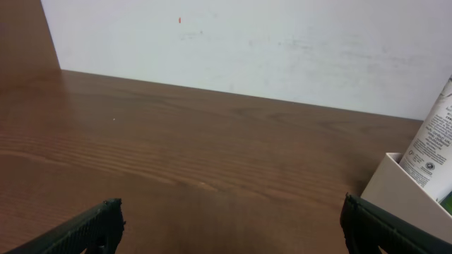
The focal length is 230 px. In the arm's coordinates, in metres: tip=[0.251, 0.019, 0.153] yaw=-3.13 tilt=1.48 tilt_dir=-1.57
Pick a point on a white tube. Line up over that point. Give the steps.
White tube: at (426, 162)
Where the gripper would land: below the picture
Gap right in the picture ~ 0.215 m
Gap up in the picture ~ 0.120 m
Picture right, in the arm's axes = (cos(yaw), sin(yaw)) = (cos(-3.13), sin(-3.13)) = (-1.000, -0.012)
Picture up, in the arm's axes = (-sin(yaw), cos(yaw)) = (0.012, -1.000)
Move = gap right * picture right + gap up * picture up = 0.215 * (-1.000, -0.012) + 0.120 * (0.012, -1.000) = (-0.214, -0.123) m
Goal = tip + move = (0.251, 0.019) + (-0.214, -0.123) = (0.037, -0.104) m
Distance to move = sqrt((-0.214)**2 + (-0.123)**2) = 0.247 m
Lined up to begin with (within 0.02 m)? 0.247 >= 0.02, so no
